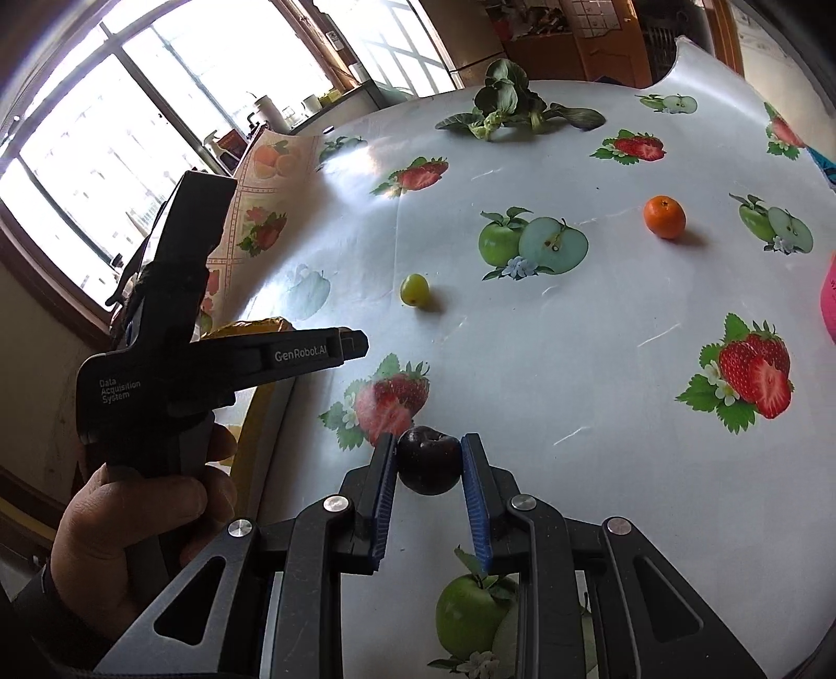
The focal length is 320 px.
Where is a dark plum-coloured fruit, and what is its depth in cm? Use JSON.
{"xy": [428, 458], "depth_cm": 11.6}
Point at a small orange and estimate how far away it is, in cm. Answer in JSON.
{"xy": [663, 213], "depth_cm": 17.2}
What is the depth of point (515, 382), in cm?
19.4
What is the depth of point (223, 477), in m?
0.118
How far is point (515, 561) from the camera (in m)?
0.066
